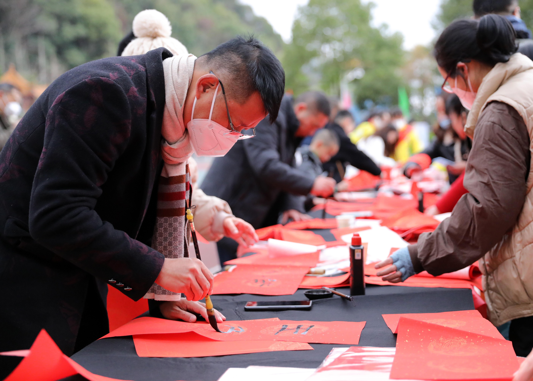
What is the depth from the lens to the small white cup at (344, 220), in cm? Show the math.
Opposite edges: (336, 221), (355, 221)
Actual size across the line of sight ≈ 10.9 cm
Size in pixels = 355 - 336 = 19 px
Focal length ≈ 430 px
Depth = focal length × actual size / size in pixels = 430 × 10.9 / 19 = 246.7 cm
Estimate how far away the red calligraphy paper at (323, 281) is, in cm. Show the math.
Opposite edges: (300, 282), (347, 279)
Actual size across the line of sight ≈ 16.7 cm
Size in pixels = √((347 - 300)² + (282 - 279)²) = 47 px
Depth = focal length × actual size / size in pixels = 430 × 16.7 / 47 = 152.8 cm
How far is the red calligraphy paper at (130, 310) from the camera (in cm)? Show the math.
Opposite edges: (110, 285), (110, 331)
Actual size across the line of sight ≈ 13.9 cm
Size in pixels = 331 - 285 = 46 px
Depth = focal length × actual size / size in pixels = 430 × 13.9 / 46 = 129.9 cm
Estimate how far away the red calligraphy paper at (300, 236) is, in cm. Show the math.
Opposite edges: (274, 234), (325, 241)
Actual size across the line of sight ≈ 27.0 cm
Size in pixels = √((325 - 274)² + (241 - 234)²) = 51 px
Depth = focal length × actual size / size in pixels = 430 × 27.0 / 51 = 227.6 cm
